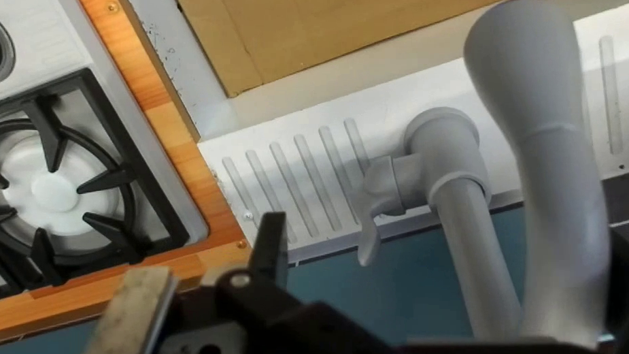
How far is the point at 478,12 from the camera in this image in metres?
0.37

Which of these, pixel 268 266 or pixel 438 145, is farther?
pixel 438 145

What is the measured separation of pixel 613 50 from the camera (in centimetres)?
29.2

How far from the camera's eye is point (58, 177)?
336 mm

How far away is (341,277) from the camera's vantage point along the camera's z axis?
341 millimetres

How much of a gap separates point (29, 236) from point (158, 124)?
4.86 inches

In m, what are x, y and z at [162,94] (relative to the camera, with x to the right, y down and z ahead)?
(-0.099, -0.054, 0.334)

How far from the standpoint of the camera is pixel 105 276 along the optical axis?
0.41 m

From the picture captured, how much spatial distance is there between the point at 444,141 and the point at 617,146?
12.8cm

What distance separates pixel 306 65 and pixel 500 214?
7.63 inches

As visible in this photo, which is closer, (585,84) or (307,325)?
(307,325)

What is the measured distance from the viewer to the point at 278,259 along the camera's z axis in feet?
0.42

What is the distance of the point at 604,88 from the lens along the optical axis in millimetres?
304

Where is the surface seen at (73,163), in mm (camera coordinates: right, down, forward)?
(-155, -9, 332)

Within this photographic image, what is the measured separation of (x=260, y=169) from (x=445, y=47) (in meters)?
0.15

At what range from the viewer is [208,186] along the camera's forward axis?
36.5 centimetres

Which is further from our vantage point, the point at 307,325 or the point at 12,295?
the point at 12,295

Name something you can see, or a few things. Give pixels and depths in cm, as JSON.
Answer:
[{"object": "stove", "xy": [49, 186], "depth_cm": 34.0}, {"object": "grey faucet", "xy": [470, 248], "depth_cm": 22.6}]
